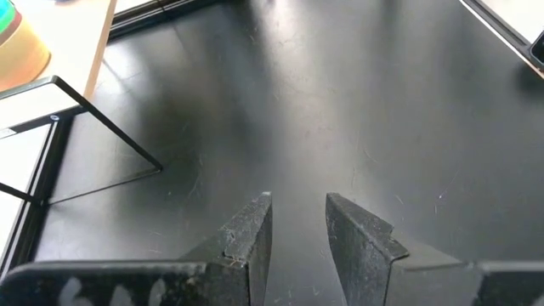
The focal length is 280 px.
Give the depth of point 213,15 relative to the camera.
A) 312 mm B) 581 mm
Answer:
B) 581 mm
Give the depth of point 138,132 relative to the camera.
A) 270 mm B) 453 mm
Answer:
B) 453 mm
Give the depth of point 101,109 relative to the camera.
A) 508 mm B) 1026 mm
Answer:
A) 508 mm
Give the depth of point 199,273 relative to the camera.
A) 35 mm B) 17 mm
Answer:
A) 35 mm
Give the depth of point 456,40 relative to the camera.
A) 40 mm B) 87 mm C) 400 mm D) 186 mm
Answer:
C) 400 mm
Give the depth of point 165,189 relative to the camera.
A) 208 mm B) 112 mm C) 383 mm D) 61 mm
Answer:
C) 383 mm
